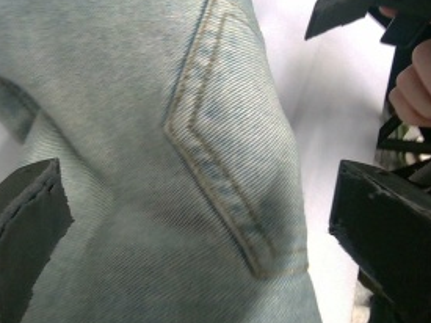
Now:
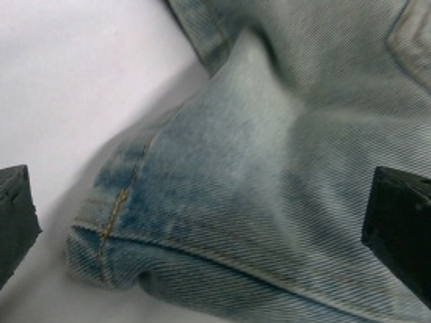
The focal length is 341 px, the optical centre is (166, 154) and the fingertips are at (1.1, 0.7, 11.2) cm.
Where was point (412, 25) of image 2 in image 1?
[187, 109]
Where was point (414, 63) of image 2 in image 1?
[194, 158]
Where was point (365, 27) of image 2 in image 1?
[143, 110]
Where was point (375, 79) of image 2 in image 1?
[164, 174]
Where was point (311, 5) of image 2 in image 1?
[82, 85]
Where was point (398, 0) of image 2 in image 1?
[170, 73]
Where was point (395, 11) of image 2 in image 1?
[168, 88]
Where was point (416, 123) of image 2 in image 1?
[197, 246]
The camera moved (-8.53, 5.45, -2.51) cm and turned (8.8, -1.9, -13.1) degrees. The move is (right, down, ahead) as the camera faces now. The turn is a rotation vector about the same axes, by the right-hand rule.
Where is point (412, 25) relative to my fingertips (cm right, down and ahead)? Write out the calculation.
Match in image 1: (187, 109)
Lens distortion: small
With the camera's turn undone = (187, 109) rotated by (-8.8, 1.9, 13.1) degrees = (202, 168)
Disparity in x = 202 − 412 = -210 px
Pixels from centre = 202 − 166 = 36 px
Depth = (focal length × move right − pixels from centre × move ahead) ÷ disparity = (341 × (-8.53) − 36 × (-2.51)) ÷ (-210) = (-2908.73 − (-90.36)) ÷ (-210) = -2818.37 ÷ (-210) = 13.4 cm
Right of the camera = (x − centre x) × depth ÷ focal length = (412 − 166) × 13.4 ÷ 341 = 9.7 cm
Down from the camera = (y − centre y) × depth ÷ focal length = (25 − 154) × 13.4 ÷ 341 = -5.1 cm
From the fingertips = (right, down, depth) − fingertips = (9.7, -5.1, 13.4) − (1.1, 0.7, 11.2) = (8.6, -5.8, 2.2) cm
Between the fingers? no
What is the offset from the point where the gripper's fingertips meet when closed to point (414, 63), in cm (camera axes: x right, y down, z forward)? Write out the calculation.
Match in image 1: (194, 158)
Lens distortion: small
With the camera's turn undone = (194, 158) rotated by (-8.8, 1.9, 13.1) degrees = (198, 218)
Disparity in x = 198 − 414 = -216 px
Pixels from centre = 198 − 166 = 32 px
Depth = (focal length × move right − pixels from centre × move ahead) ÷ disparity = (341 × (-8.53) − 32 × (-2.51)) ÷ (-216) = (-2908.73 − (-80.32)) ÷ (-216) = -2828.41 ÷ (-216) = 13.1 cm
Right of the camera ≈ 9.7 cm
Down from the camera ≈ -3.5 cm
From the fingertips = (right, down, depth) − fingertips = (9.7, -3.5, 13.1) − (1.1, 0.7, 11.2) = (8.6, -4.2, 1.9) cm
Between the fingers? no
